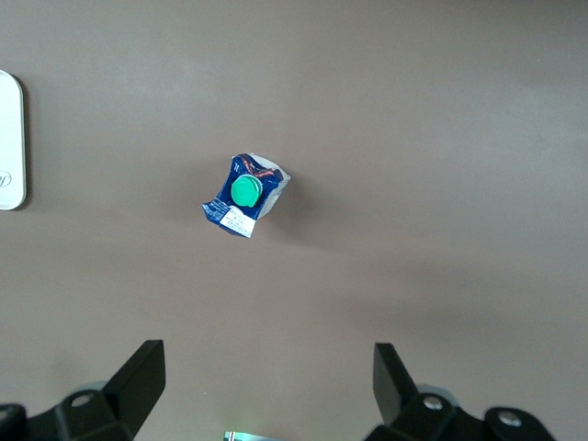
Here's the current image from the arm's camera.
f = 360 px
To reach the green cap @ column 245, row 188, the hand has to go left.
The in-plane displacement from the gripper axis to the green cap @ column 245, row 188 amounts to 4 cm left and 7 cm up.
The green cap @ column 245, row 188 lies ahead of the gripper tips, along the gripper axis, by 24 cm.
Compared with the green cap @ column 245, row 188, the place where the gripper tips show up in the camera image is lower.
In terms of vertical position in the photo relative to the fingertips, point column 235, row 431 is further down.
